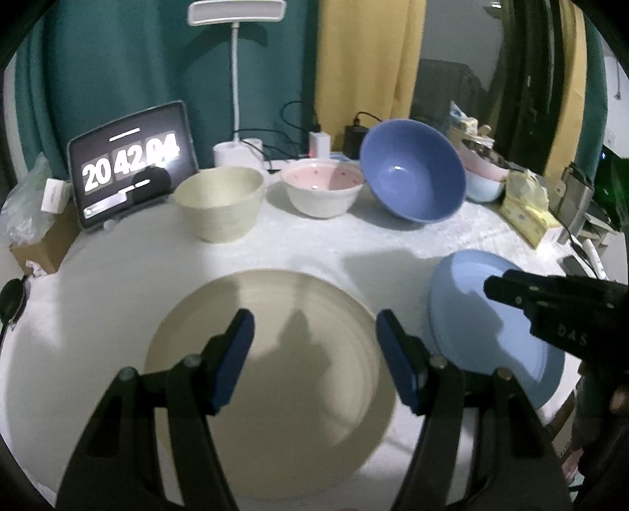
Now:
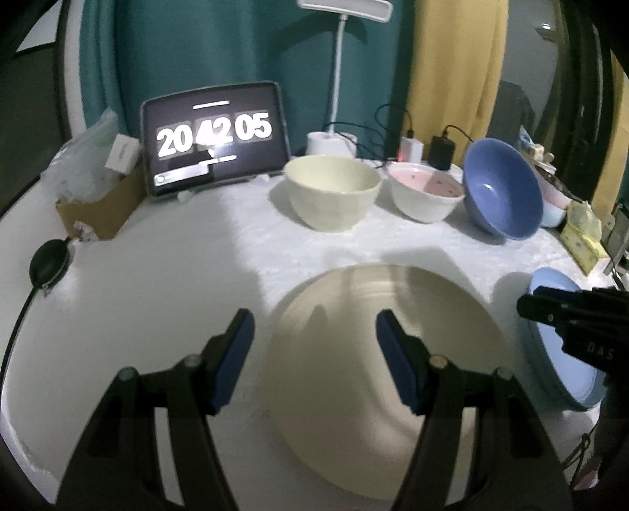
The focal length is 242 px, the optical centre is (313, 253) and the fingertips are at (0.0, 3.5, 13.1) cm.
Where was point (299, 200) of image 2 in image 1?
[187, 217]
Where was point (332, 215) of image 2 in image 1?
[215, 228]
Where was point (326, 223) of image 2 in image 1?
[215, 235]
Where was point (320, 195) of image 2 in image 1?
[204, 210]
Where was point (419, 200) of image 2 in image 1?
[310, 198]
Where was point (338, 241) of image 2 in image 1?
[228, 251]
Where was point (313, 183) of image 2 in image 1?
[197, 200]
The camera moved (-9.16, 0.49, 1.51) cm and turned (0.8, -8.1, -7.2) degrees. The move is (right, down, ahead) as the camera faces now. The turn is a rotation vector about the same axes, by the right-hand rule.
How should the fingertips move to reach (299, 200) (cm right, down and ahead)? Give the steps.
Match in image 1: (187, 217)
Lens distortion: too large to triangulate
Estimated depth ≈ 26.5 cm
Right of the camera = (x - centre x) * depth / focal length = (299 - 313) * 26.5 / 242 = -1.5 cm
Down from the camera = (y - centre y) * depth / focal length = (200 - 253) * 26.5 / 242 = -5.8 cm
From the fingertips = (right, down, depth) - fingertips = (-1.5, -5.8, 26.5) - (0.0, 3.5, 13.1) = (-1.5, -9.3, 13.4) cm
Between the fingers? no
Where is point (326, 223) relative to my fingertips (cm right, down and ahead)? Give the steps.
Match in image 1: (215, 235)
Lens distortion: too large to triangulate
Estimated depth ≈ 27.8 cm
Right of the camera = (x - centre x) * depth / focal length = (326 - 313) * 27.8 / 242 = 1.5 cm
Down from the camera = (y - centre y) * depth / focal length = (223 - 253) * 27.8 / 242 = -3.4 cm
From the fingertips = (right, down, depth) - fingertips = (1.5, -3.4, 27.8) - (0.0, 3.5, 13.1) = (1.5, -6.9, 14.7) cm
Between the fingers? no
